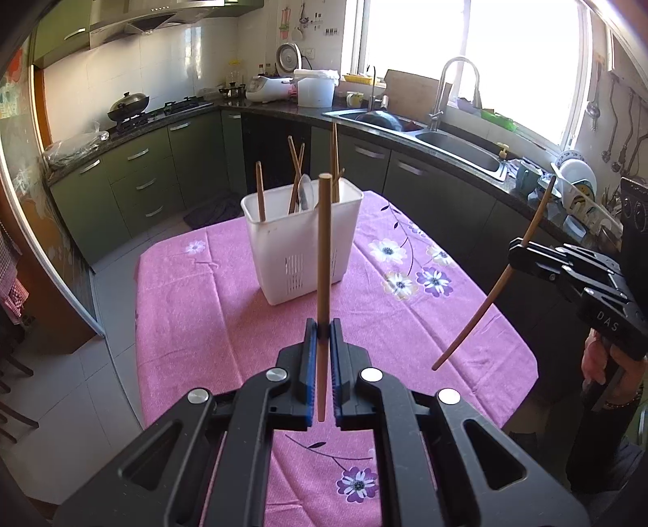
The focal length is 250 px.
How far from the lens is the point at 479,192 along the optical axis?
0.638 meters

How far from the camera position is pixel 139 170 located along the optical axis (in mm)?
1176

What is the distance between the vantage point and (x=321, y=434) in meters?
0.240

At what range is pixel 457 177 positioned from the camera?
66.6cm

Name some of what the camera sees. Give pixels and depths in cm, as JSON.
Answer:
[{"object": "bin", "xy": [300, 247], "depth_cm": 30.2}, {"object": "smooth pale wooden chopstick", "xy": [323, 260], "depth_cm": 11.1}, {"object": "pink flowered cloth", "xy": [227, 292], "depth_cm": 37.6}]

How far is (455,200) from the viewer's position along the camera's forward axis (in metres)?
0.716

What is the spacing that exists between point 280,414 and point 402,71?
1553mm

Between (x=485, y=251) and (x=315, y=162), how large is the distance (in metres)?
0.812

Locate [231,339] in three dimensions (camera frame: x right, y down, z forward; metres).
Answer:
(-0.125, 0.103, 0.319)

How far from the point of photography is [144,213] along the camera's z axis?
4.480ft

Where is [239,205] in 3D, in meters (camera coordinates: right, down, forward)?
(-0.630, -0.459, 1.798)

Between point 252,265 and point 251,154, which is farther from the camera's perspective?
point 251,154

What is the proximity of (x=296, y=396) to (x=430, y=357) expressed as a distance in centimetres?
30.4

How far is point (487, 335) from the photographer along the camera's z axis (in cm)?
33.8

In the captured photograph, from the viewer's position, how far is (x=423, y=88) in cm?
98.9

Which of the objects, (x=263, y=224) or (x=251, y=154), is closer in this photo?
(x=263, y=224)

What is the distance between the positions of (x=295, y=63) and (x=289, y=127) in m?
0.607

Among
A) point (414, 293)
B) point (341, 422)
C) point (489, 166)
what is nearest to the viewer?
point (341, 422)
